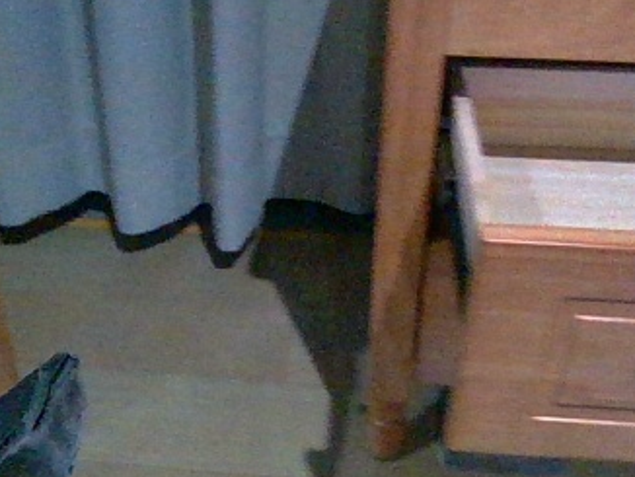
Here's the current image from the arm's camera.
Operator: By how much should the gripper move forward to bring its tips level with the drawer at 604,306?
a) 24.4 cm
b) 39.4 cm
Robot: a) 24.4 cm
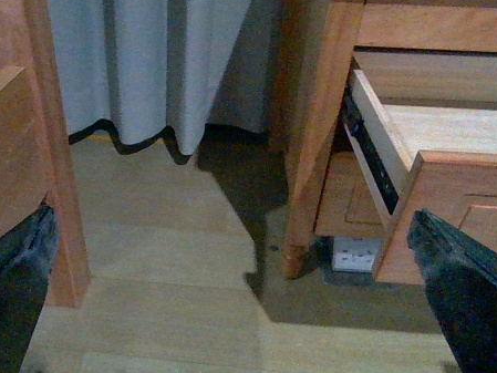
Operator: By how much should the gripper move forward to bring its tips level with the drawer at 447,128?
a) 31.6 cm
b) 21.4 cm
Robot: a) 31.6 cm
